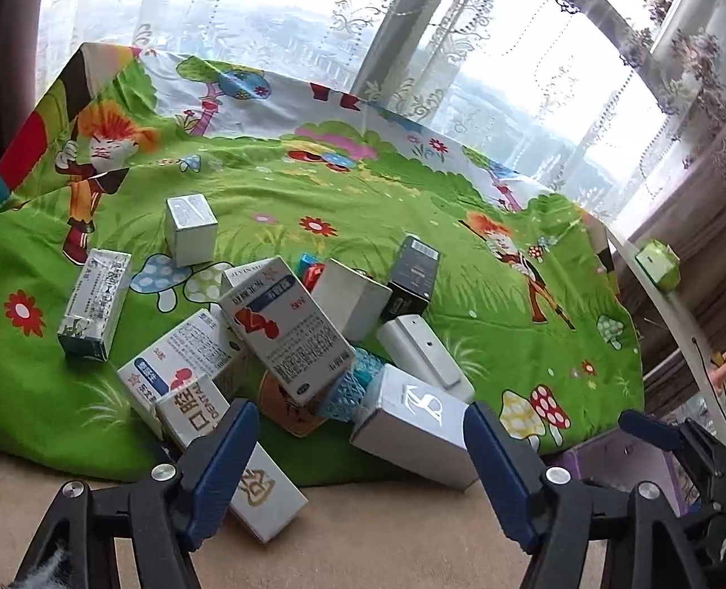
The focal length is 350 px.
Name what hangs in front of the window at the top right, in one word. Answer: Curtain
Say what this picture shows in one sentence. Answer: A gripper is positioned near a jumble of small packages spread over a colourful printed fabric by a window.
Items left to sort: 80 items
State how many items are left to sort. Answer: There are 80 items left to sort.
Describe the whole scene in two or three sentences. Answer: Several small boxes, mostly white, lie in a loose pile on a bright green cloth printed with cartoon figures, mushrooms and flowers. Dark gripper fingers reach in from the bottom of the picture. Behind the cloth, sheer patterned curtains hang in front of a bright window.
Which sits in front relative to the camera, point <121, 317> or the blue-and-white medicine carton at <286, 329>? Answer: the blue-and-white medicine carton at <286, 329>
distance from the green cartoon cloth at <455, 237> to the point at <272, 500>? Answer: 0.428 m
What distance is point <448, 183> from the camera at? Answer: 0.624 m
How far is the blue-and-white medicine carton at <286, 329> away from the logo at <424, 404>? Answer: 0.089 m
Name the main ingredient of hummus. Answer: Chickpeas
